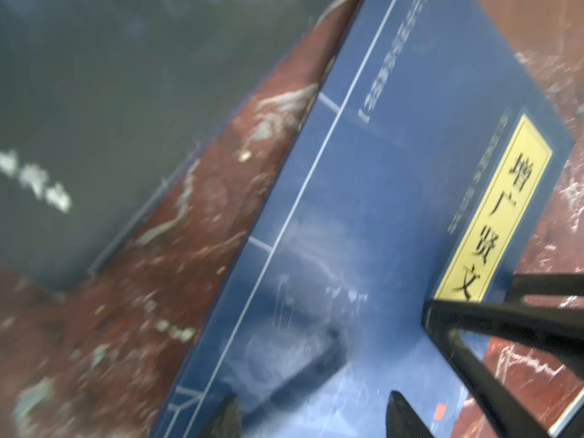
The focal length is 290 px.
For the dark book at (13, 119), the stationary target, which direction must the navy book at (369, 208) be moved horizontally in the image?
left

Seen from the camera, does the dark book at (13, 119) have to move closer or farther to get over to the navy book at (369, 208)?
farther

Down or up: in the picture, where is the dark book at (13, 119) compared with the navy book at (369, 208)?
up

